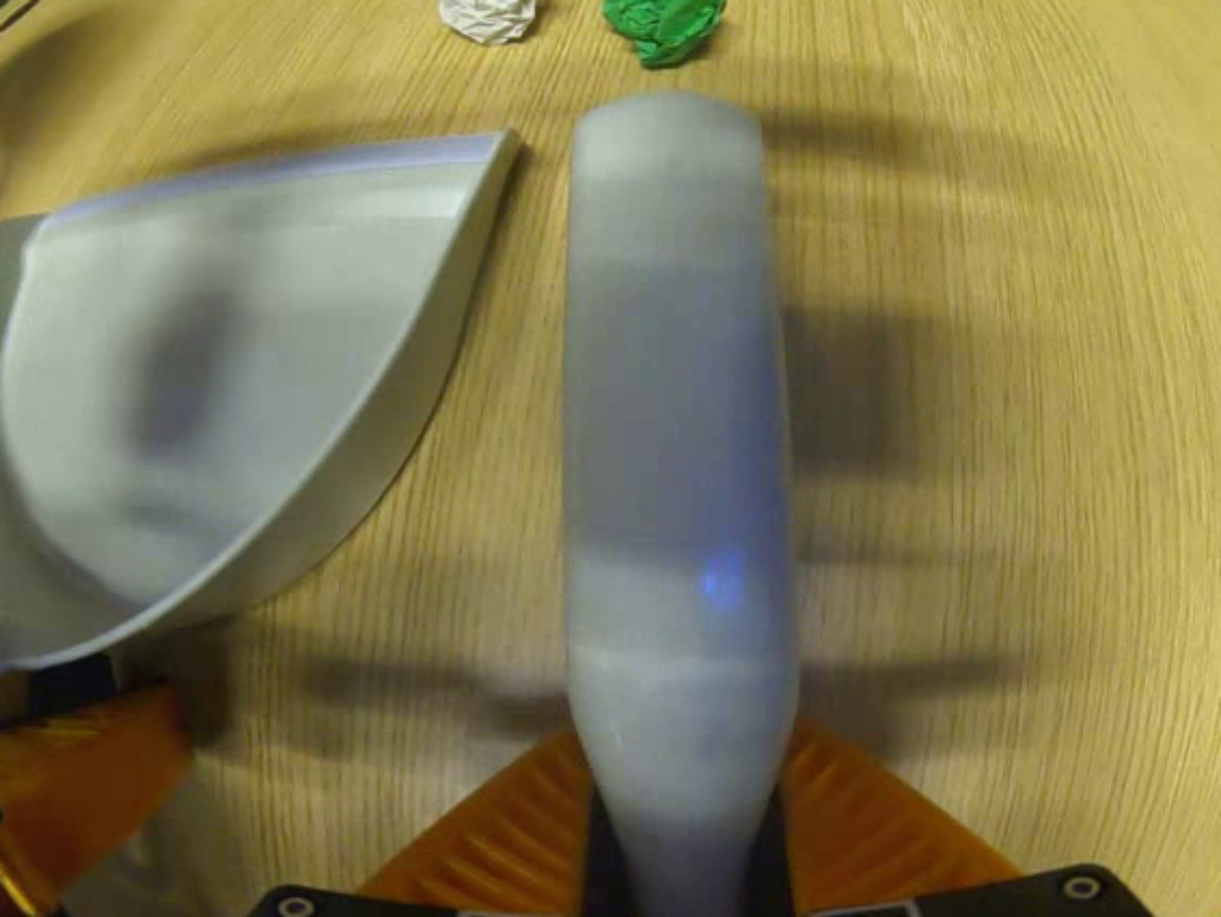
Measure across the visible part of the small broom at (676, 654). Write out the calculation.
Actual size ~ 3.6 cm
Edges: (569, 658), (797, 650)
Size in pixels = sqrt((797 - 569)**2 + (658 - 650)**2) = 228 px
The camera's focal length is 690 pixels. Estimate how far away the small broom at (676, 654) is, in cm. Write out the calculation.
Distance = focal length * actual size / size in pixels = 690 * 3.6 / 228 = 10.9 cm
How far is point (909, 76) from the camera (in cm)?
18.8
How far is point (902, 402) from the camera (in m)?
0.161
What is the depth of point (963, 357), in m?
0.163
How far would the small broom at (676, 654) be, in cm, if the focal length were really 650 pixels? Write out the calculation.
Distance = focal length * actual size / size in pixels = 650 * 3.6 / 228 = 10.3 cm
